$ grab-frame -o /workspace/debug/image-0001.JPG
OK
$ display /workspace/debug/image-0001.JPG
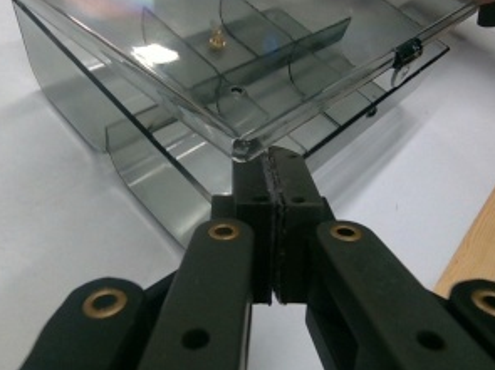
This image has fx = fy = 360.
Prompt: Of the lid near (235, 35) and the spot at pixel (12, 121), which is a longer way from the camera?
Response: lid near (235, 35)

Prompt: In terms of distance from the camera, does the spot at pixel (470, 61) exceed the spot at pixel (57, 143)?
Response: Yes.

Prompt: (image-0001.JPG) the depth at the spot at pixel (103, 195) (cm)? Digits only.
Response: 14.7

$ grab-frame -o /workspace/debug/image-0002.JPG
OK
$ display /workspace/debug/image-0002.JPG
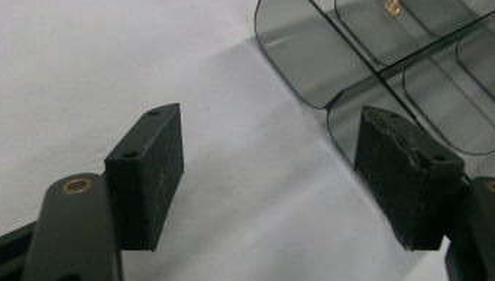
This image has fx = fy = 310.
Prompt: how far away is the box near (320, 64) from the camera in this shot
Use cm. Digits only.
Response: 13.1

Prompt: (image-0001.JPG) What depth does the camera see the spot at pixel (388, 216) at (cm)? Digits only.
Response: 18.3

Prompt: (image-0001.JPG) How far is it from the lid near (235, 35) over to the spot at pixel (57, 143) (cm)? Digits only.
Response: 12.8

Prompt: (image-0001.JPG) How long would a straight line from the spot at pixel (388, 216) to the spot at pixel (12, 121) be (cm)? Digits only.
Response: 18.1

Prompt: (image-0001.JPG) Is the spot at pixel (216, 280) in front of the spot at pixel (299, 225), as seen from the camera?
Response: Yes.

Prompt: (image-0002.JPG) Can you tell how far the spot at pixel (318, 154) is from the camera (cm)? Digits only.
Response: 14.3

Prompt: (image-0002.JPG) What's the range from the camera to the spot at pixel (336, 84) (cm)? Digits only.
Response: 12.9

